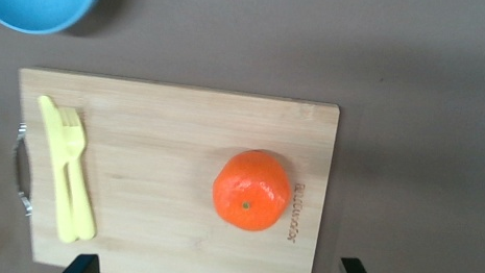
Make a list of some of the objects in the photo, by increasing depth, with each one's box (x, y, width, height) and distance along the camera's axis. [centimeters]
- yellow knife: [38, 95, 39, 148], 42.2 cm
- yellow fork: [58, 107, 38, 133], 42.5 cm

